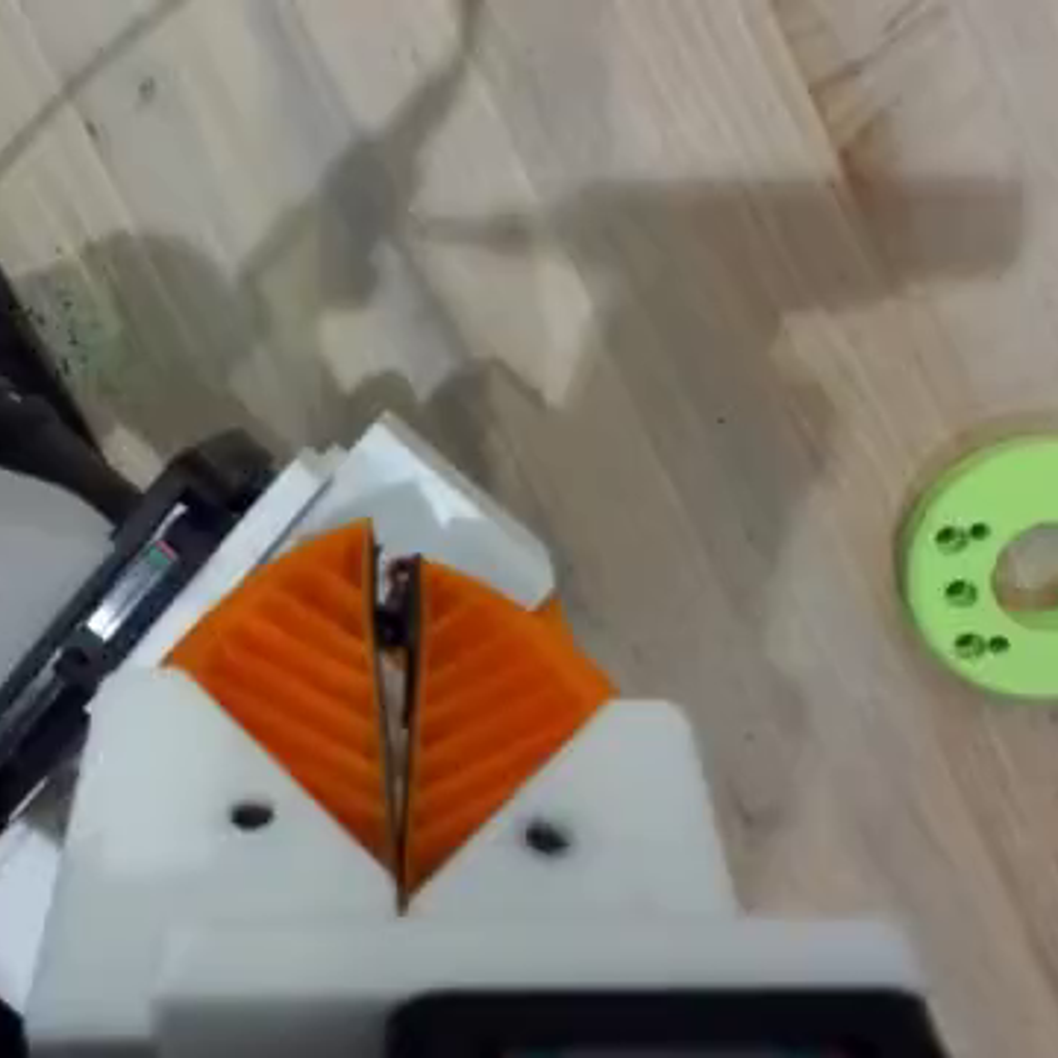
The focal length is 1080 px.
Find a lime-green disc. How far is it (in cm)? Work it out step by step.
Pixel: (1053, 648)
Endpoints: (1050, 436), (1050, 697)
Apparent size = 697 - 436 = 261 px
Real size ≈ 8.8 cm
Depth = focal length · real size / apparent size = 1080 · 8.8 / 261 = 36.4 cm
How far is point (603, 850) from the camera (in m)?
0.124
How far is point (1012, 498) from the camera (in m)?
0.347
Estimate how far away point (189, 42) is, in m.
0.382
